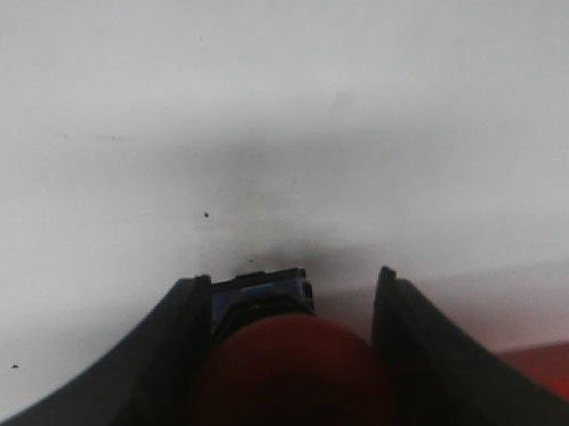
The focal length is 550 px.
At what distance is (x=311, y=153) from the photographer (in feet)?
0.66

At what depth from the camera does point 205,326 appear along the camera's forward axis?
4.72 inches

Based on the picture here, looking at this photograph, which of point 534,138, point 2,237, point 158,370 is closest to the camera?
point 158,370

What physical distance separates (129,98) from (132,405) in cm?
13.9

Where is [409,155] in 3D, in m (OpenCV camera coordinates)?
(0.047, -0.022, 0.205)

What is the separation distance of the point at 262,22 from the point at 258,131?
0.04 meters

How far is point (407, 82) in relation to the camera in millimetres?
205

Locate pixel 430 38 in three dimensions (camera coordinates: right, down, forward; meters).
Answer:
(0.055, -0.066, 0.206)

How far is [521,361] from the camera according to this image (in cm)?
19.7

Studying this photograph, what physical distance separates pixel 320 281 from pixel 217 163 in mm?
57

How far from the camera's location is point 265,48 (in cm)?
19.9

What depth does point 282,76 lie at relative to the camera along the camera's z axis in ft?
0.65

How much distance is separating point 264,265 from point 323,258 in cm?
2.2

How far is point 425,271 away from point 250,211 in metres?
0.07

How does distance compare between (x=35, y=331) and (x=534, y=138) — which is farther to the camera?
(x=534, y=138)

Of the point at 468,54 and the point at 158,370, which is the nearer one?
the point at 158,370

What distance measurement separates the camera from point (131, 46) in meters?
0.19

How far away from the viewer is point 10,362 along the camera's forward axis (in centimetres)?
18.9

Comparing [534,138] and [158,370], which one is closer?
[158,370]

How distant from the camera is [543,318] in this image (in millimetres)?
206

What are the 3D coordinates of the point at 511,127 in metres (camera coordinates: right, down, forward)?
(0.087, -0.033, 0.209)

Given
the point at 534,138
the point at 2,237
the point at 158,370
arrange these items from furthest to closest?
the point at 534,138 → the point at 2,237 → the point at 158,370
